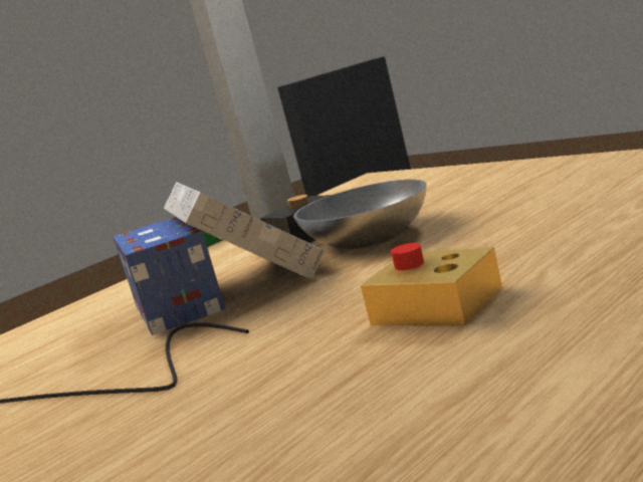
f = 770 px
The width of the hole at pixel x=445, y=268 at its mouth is 1.9 centimetres.
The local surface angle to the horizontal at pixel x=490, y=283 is 90°.
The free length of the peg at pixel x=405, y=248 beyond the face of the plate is 1.4 centimetres.
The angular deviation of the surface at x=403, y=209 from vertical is 23°.
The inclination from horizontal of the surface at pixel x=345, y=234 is 56°.
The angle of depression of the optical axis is 14°.
